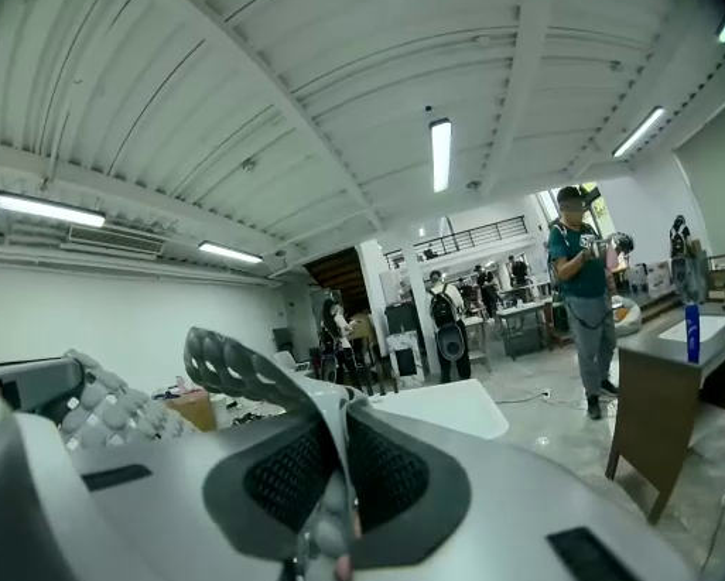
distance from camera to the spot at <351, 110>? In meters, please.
1.563m.

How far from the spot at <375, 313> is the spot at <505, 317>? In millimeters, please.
2306mm.

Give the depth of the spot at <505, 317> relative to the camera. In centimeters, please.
311.6cm.

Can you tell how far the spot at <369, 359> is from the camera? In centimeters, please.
377.8cm.

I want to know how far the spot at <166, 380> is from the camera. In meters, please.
2.392m.

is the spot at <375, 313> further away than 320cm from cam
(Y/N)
Y.

